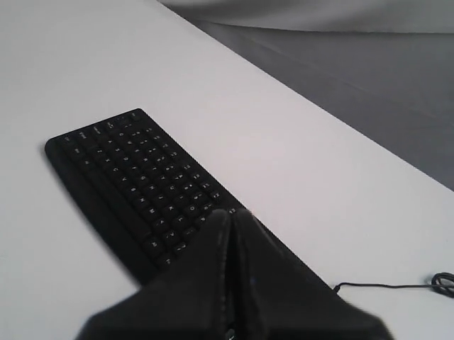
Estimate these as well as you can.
Measured along the approach axis, the fingertips are short of the keyboard at [135, 184] by 10.9 in.
The off-center distance of the keyboard at [135, 184] from the gripper centerline is 4.2 in to the left.
